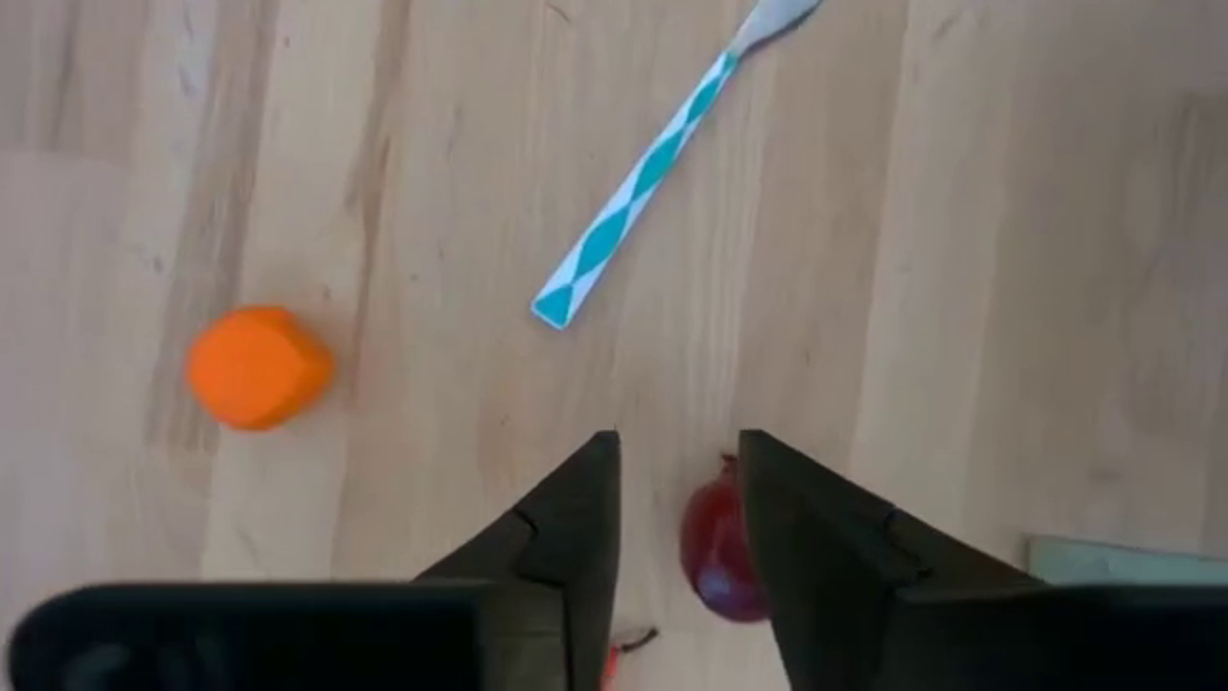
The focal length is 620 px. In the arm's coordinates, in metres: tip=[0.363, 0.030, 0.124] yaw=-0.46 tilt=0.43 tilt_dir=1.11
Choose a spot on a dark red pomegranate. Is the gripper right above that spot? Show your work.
Dark red pomegranate: pixel (718, 569)
Spot straight below the gripper: (645, 422)
Gap right in the picture ~ 0.022 m
Gap up in the picture ~ -0.044 m
Picture right, in the arm's axes = (cos(yaw), sin(yaw)) = (cos(-0.46), sin(-0.46)) = (0.896, -0.444)
Picture up, in the arm's axes = (-sin(yaw), cos(yaw)) = (0.444, 0.896)
Move = gap right * picture right + gap up * picture up = 0.022 * (0.896, -0.444) + (-0.044) * (0.444, 0.896) = (0.000, -0.049) m
New position = tip + move = (0.363, 0.030) + (0.000, -0.049) = (0.363, -0.019) m
Length of the move = sqrt(0.000**2 + (-0.049)**2) = 0.049 m
Lined up (within 0.02 m)? 0.049 >= 0.02, so no
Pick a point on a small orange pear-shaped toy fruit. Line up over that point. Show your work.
Small orange pear-shaped toy fruit: pixel (258, 357)
Spot straight below the gripper: (645, 422)
Gap right in the picture ~ -0.126 m
Gap up in the picture ~ 0.022 m
Picture right, in the arm's axes = (cos(yaw), sin(yaw)) = (cos(-0.46), sin(-0.46)) = (0.896, -0.444)
Picture up, in the arm's axes = (-sin(yaw), cos(yaw)) = (0.444, 0.896)
Move = gap right * picture right + gap up * picture up = -0.126 * (0.896, -0.444) + 0.022 * (0.444, 0.896) = (-0.103, 0.076) m
New position = tip + move = (0.363, 0.030) + (-0.103, 0.076) = (0.260, 0.106) m
Length of the move = sqrt((-0.103)**2 + 0.076**2) = 0.128 m
Already lined up (within 0.02 m)? 0.128 >= 0.02, so no
